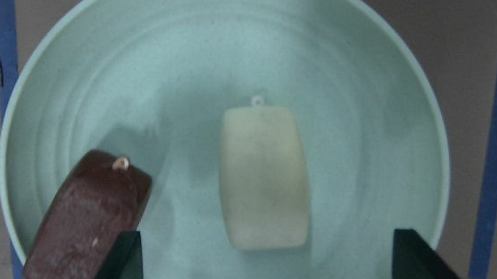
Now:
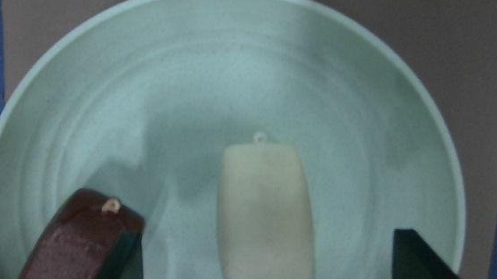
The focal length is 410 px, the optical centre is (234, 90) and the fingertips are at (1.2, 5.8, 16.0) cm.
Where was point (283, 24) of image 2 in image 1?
out of view
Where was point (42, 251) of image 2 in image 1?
[58, 203]
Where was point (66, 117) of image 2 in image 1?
[76, 86]
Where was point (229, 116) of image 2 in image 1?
[229, 82]
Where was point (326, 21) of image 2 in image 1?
out of view
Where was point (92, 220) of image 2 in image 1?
[104, 177]
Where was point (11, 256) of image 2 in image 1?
[29, 216]
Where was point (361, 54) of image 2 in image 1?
[351, 21]
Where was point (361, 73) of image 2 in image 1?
[352, 39]
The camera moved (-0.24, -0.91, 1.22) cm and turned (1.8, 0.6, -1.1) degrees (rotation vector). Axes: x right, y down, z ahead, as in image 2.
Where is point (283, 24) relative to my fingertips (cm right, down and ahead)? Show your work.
In image 1: out of view, so can't triangulate
Estimated depth ≈ 16.5 cm
Right of the camera = (x − centre x) × depth / focal length = (283 − 234) × 16.5 / 410 = 2.0 cm
Down from the camera = (y − centre y) × depth / focal length = (24 − 90) × 16.5 / 410 = -2.7 cm
From the fingertips = (right, down, depth) − fingertips = (2.0, -2.7, 16.5) − (1.2, 5.8, 16.0) = (0.8, -8.5, 0.5) cm
Would the fingertips close on that exact spot? no
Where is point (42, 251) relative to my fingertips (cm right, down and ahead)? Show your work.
In image 1: (58, 203)
Lens distortion: small
With the camera's turn undone = (58, 203) rotated by (-1.8, -0.6, 1.1) degrees = (49, 214)
Parallax in y = 214 − 251 = -37 px
Pixels from centre = 214 − 90 = 124 px
Depth = (focal length × move down − pixels from centre × move ahead) / parallax = (410 × (-0.91) − 124 × 1.22) / (-37) = (-373.1 − 151.28) / (-37) = -524.38 / (-37) = 14.2 cm
Right of the camera = (x − centre x) × depth / focal length = (42 − 234) × 14.2 / 410 = -6.6 cm
Down from the camera = (y − centre y) × depth / focal length = (251 − 90) × 14.2 / 410 = 5.6 cm
From the fingertips = (right, down, depth) − fingertips = (-6.6, 5.6, 14.2) − (1.2, 5.8, 16.0) = (-7.8, -0.2, -1.8) cm
Would the fingertips close on that exact spot? no
